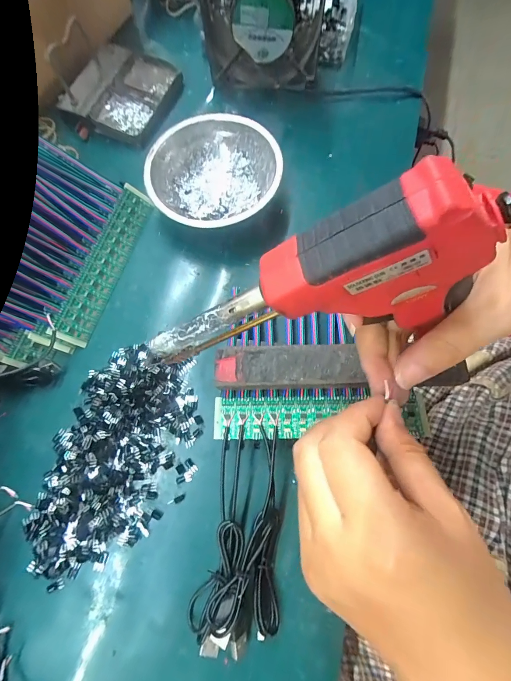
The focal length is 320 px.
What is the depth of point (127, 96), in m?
0.35
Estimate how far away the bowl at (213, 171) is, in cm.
31.5
